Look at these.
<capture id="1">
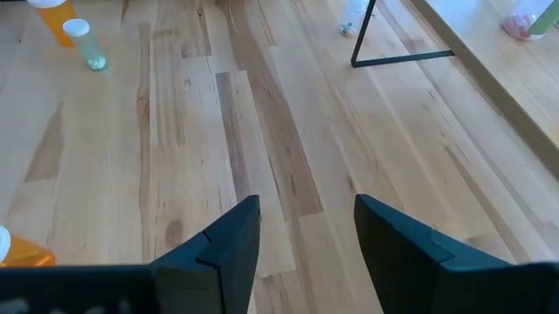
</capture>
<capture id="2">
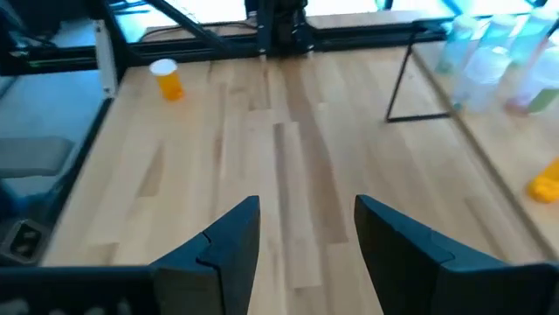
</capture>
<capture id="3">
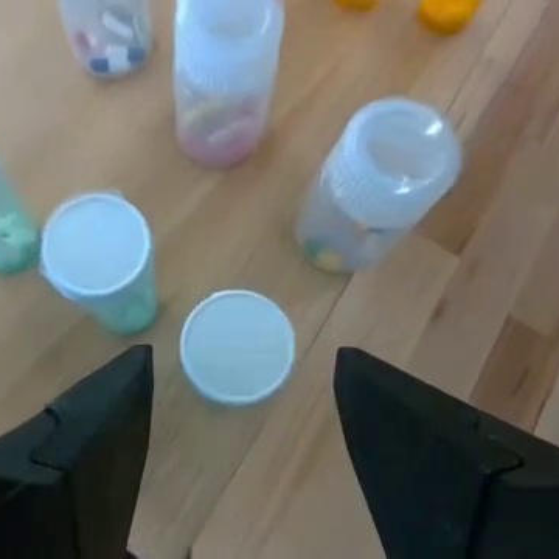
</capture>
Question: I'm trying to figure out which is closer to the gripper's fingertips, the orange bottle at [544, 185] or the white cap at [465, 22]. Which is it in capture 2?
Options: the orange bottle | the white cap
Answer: the orange bottle

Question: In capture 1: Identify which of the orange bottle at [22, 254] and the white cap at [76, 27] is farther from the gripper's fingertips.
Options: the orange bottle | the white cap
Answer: the white cap

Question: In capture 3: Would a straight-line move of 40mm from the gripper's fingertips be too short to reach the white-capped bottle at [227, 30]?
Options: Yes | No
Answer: Yes

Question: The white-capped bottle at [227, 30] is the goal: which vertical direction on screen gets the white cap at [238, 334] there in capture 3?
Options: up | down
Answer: up

